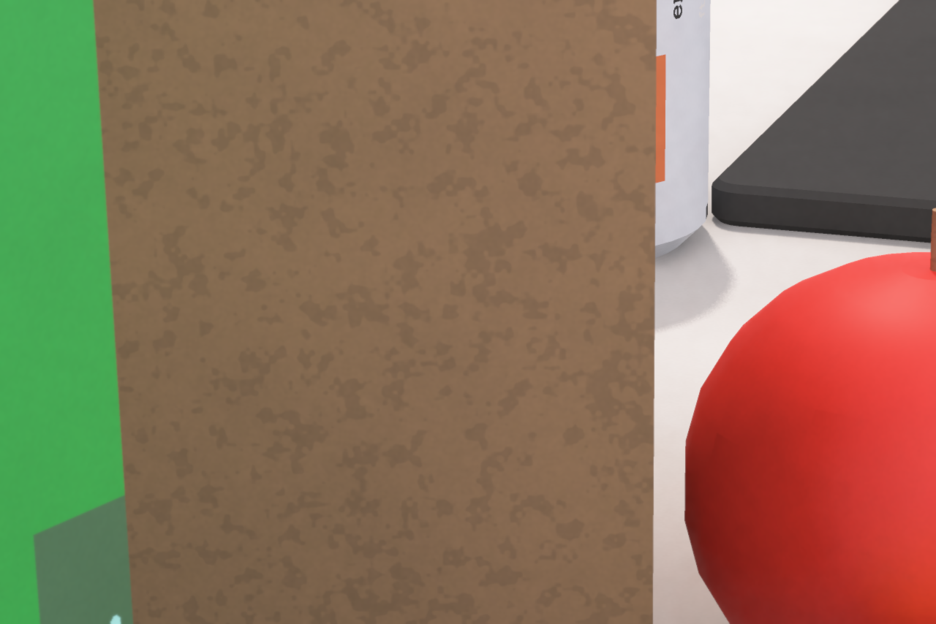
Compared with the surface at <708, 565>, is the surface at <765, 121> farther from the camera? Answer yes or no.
yes
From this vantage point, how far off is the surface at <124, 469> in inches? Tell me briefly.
Looking through the camera, the surface at <124, 469> is about 14.2 inches away.
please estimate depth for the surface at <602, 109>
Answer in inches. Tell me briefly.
The z-distance from the camera to the surface at <602, 109> is 13.5 inches.
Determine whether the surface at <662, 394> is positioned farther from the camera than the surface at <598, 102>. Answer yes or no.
yes
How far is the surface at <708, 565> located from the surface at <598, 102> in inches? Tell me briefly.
From the surface at <708, 565> to the surface at <598, 102> it is 4.3 inches.
